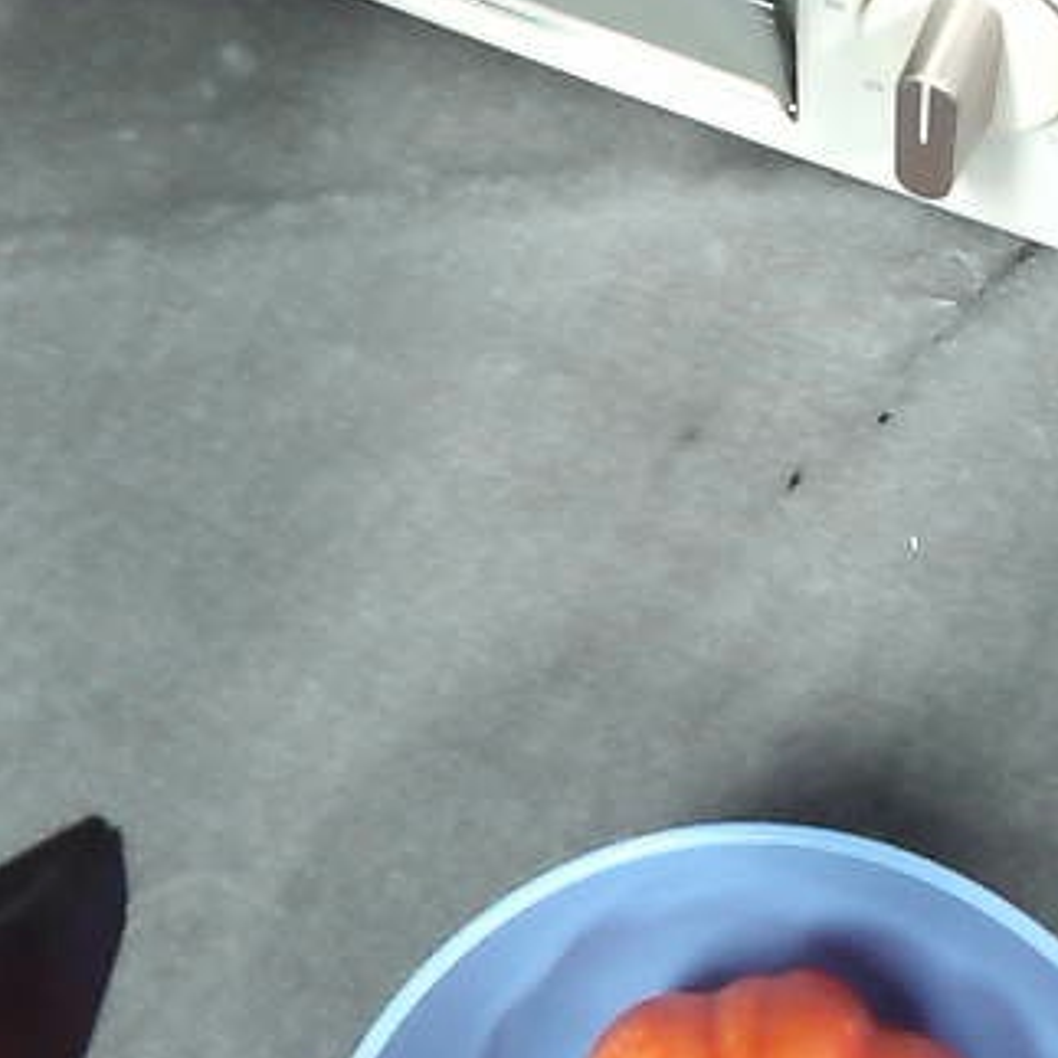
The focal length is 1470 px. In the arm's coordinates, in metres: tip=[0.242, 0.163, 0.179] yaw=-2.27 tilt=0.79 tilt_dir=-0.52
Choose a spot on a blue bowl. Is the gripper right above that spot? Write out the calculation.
Blue bowl: pixel (489, 1033)
Where the gripper would land: (763, 984)
Error right in the image ≈ -0.046 m
Error up in the image ≈ -0.006 m
Image right, in the arm's axes = (cos(yaw), sin(yaw)) = (cos(-2.27), sin(-2.27)) = (-0.644, -0.765)
Image up, in the arm's axes = (-sin(yaw), cos(yaw)) = (0.765, -0.644)
Move = error right × image right + error up × image up = -0.046 × (-0.644, -0.765) + (-0.006) × (0.765, -0.644) = (0.025, 0.039) m
Target = tip + move = (0.242, 0.163) + (0.025, 0.039) = (0.267, 0.202) m
Distance to move = √(0.025² + 0.039²) = 0.046 m
Lined up (within 0.02 m)? 0.046 ≥ 0.02, so no
